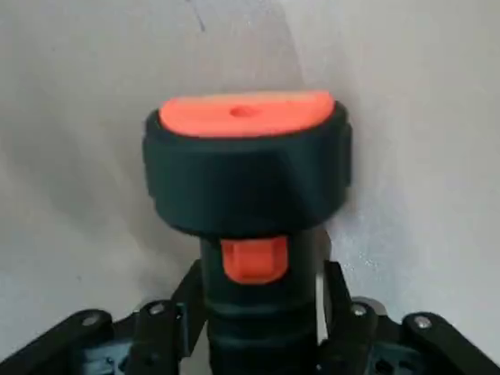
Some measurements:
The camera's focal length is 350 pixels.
> How big a vertical shift, in the gripper's own frame, aims the gripper at the scanner seen at 248,181 (inches)?
up: 2.2 in
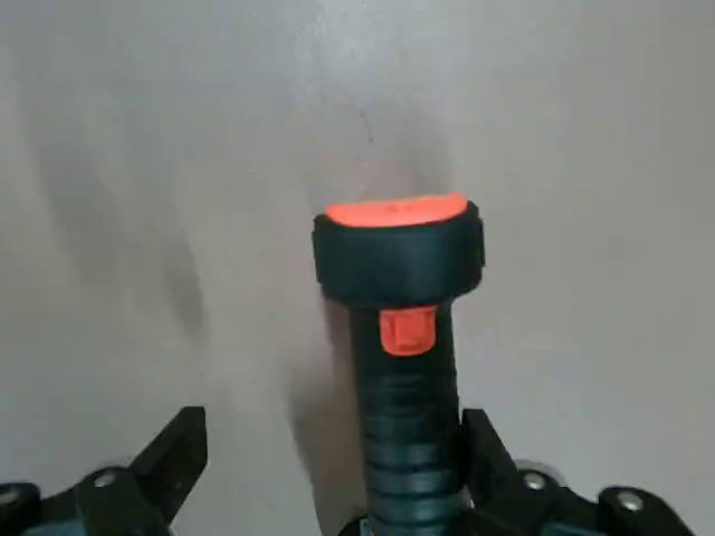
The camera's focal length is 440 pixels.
> How big a vertical shift, in the gripper's own frame, aims the gripper at the scanner seen at 397,262 (inches)?
up: 2.3 in
